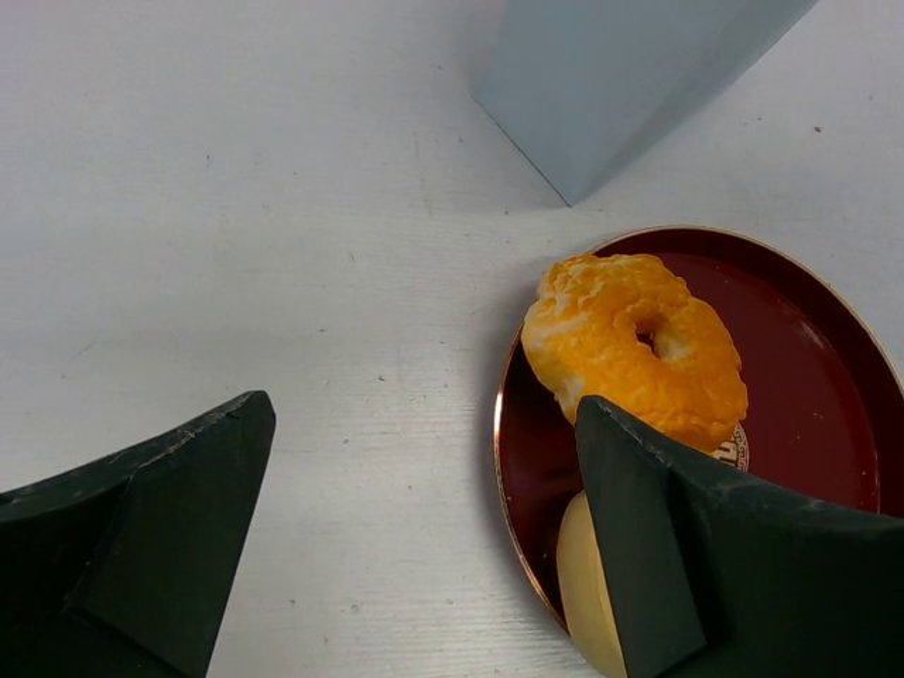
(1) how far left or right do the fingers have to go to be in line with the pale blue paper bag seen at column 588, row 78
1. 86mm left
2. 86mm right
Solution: 2. 86mm right
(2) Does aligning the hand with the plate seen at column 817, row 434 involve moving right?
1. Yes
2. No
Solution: 1. Yes
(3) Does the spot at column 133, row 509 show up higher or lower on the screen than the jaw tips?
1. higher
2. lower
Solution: 2. lower
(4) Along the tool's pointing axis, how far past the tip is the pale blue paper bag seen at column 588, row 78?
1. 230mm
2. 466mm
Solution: 1. 230mm
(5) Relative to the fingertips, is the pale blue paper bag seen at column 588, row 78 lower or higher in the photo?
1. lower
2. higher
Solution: 2. higher
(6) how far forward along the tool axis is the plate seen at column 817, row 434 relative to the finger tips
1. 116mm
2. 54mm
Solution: 1. 116mm
